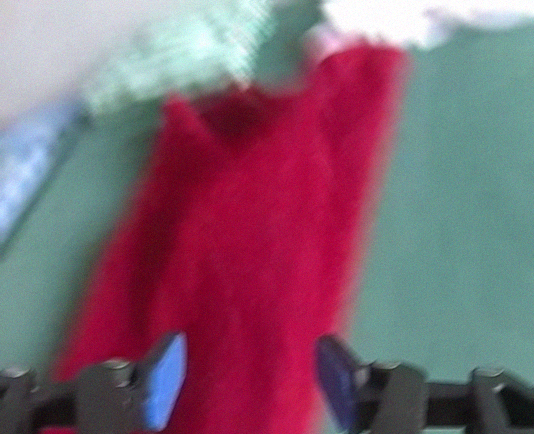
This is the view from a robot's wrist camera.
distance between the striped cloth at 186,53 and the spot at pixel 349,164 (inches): 11.8
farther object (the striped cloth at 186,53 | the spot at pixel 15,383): striped cloth at 186,53
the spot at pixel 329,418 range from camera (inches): 8.6
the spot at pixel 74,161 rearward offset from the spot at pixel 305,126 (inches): 9.5
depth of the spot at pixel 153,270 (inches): 13.2
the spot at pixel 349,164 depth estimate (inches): 12.8
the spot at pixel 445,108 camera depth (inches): 13.2
